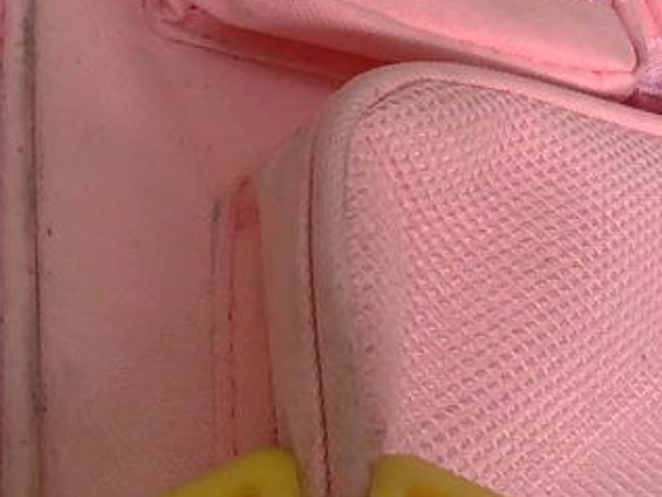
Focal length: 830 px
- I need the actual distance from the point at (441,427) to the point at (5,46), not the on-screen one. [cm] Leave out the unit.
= 8.5
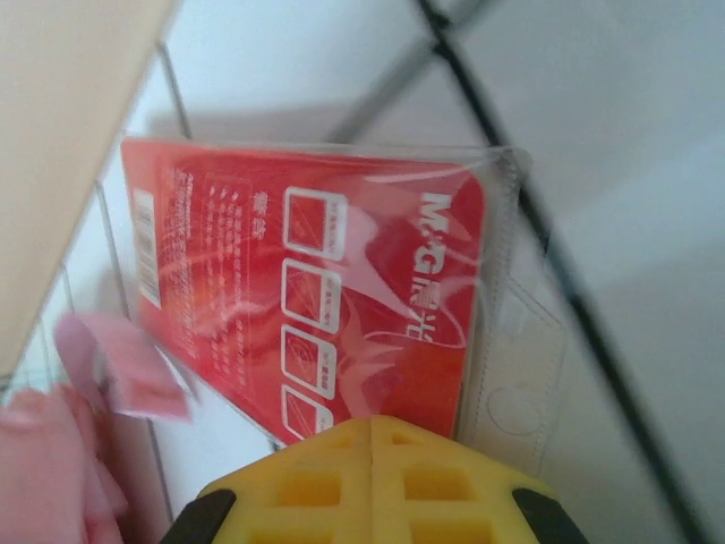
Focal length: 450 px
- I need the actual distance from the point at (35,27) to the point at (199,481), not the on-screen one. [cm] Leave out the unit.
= 20.2
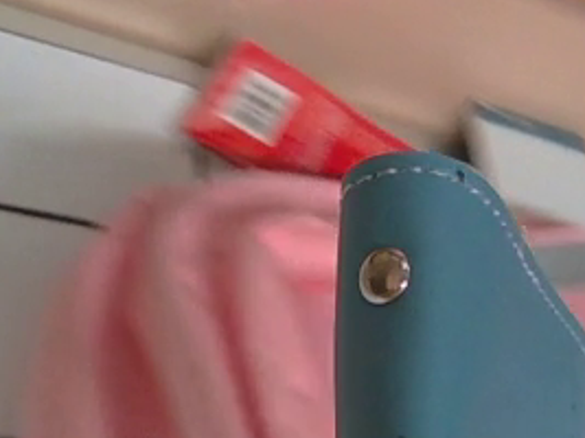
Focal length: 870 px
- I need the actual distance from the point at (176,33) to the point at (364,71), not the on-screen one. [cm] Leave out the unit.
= 10.7
